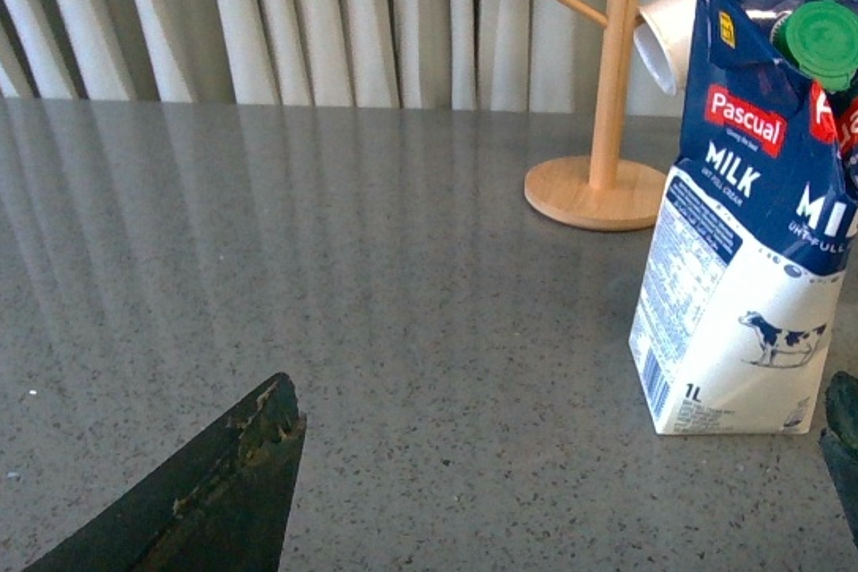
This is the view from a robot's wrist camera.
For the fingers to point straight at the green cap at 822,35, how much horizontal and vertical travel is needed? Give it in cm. 10.6 centimetres to the right, 2.5 centimetres up.
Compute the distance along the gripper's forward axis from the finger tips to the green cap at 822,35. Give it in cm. 15.0 centimetres.
